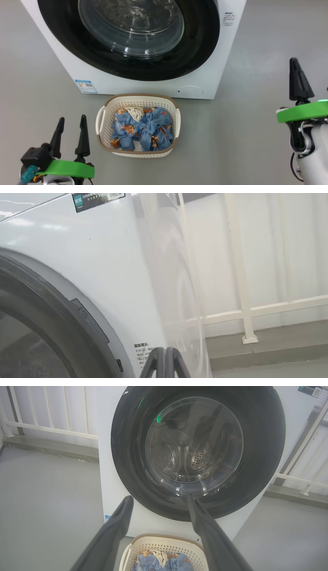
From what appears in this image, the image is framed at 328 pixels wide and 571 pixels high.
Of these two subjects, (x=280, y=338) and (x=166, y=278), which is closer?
(x=166, y=278)

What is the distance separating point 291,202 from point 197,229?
43.4cm

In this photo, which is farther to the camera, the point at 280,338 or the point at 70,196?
the point at 280,338

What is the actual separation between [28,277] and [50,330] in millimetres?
70

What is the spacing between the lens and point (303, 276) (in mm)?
1195

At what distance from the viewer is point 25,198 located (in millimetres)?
320

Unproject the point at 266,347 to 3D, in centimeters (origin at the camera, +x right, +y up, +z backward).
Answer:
(48.9, -29.4, -112.4)

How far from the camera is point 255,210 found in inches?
47.81

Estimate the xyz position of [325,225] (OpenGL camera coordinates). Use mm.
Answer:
(717, 264, -1141)

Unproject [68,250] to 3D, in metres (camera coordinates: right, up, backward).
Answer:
(-0.125, 0.045, -0.319)

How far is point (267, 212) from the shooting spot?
1.203 m

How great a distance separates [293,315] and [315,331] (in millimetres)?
146

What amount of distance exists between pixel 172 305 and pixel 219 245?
0.979m

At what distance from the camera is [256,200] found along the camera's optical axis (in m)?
1.206

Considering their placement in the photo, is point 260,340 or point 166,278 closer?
point 166,278

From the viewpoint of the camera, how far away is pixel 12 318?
38.3 cm

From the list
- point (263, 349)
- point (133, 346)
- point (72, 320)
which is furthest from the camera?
point (263, 349)

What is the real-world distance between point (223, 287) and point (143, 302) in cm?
104.2

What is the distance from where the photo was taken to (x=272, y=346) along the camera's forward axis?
44.21 inches

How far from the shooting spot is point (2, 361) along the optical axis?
1.424 feet

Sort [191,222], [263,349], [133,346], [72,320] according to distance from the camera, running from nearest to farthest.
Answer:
1. [72,320]
2. [133,346]
3. [263,349]
4. [191,222]

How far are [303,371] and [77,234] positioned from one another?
1.052 m

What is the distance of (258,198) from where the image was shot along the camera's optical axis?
1.204m
